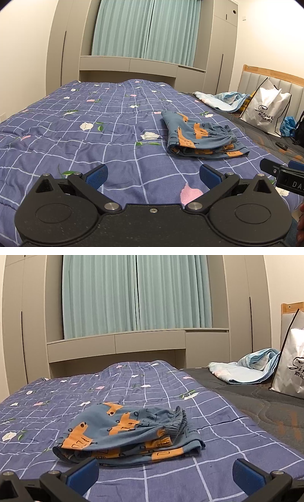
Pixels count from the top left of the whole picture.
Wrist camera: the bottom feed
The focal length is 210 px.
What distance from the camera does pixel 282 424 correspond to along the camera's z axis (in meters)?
0.425

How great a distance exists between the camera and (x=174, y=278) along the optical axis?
2.300 metres

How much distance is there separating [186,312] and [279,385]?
184.2 centimetres

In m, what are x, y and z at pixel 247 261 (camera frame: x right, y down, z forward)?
(1.004, -1.349, 1.890)

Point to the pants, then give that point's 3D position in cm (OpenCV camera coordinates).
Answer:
[129, 437], at (-3.4, 8.6, 30.1)

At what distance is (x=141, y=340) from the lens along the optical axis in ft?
6.407

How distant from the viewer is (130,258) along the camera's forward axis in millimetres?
2222

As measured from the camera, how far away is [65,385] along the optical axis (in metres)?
1.107

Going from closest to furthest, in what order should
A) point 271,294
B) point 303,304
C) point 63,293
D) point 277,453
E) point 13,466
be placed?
point 277,453 < point 13,466 < point 303,304 < point 271,294 < point 63,293

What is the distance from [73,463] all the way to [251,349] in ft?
7.118

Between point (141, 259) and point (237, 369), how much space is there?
188.3 cm

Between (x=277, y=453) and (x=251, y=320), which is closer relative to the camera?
(x=277, y=453)

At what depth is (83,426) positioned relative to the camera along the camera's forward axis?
33.4 centimetres

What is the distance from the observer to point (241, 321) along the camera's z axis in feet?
6.555

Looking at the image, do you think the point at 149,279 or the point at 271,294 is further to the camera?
the point at 149,279

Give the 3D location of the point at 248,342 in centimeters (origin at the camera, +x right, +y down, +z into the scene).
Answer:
(101.1, -40.6, 203.5)

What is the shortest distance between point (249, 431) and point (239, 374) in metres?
0.737

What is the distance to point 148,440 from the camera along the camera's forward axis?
0.284 meters
